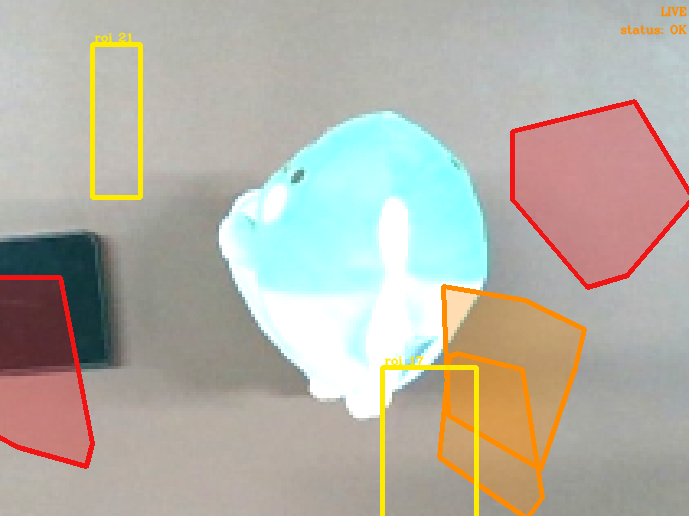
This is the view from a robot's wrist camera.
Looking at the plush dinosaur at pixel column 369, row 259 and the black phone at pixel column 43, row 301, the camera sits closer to the plush dinosaur.
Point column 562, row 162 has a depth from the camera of 560 millimetres.
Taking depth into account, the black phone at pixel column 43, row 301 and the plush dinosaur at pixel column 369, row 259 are 247 millimetres apart.
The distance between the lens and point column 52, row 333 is 516 millimetres.
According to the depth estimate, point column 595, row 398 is 576 millimetres from the camera.
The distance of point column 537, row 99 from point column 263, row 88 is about 165 millimetres.
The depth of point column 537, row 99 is 555 millimetres.
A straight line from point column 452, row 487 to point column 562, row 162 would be 214 millimetres long.
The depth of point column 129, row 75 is 517 millimetres.
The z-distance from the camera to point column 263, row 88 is 530 millimetres.
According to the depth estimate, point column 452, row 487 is 567 millimetres from the camera.
